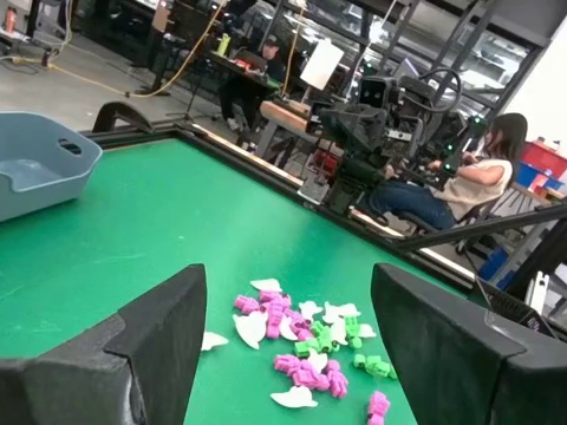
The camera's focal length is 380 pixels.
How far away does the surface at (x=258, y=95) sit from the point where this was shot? ~3.92 m.
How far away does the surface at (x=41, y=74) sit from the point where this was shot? ~3.17 m.
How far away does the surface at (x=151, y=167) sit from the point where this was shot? ~0.59 m.
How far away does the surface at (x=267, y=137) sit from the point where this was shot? ~2.12 m.
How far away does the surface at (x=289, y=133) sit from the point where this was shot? ~2.16 m.
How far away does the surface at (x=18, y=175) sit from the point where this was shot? ~0.39 m.
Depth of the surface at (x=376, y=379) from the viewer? ~0.39 m.
